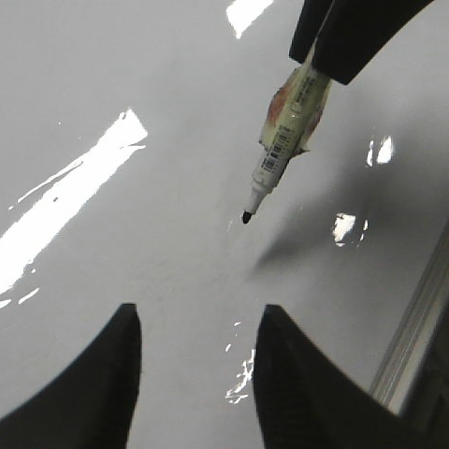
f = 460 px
Can you tell how far the marker at (296, 105) is from the camera? Answer: 8.6 inches
need to line the fingers up with the marker at (296, 105), which way, left or right? Answer: right
For pointing straight at the marker at (296, 105), is the needed shift up or down in the camera frame? Answer: up
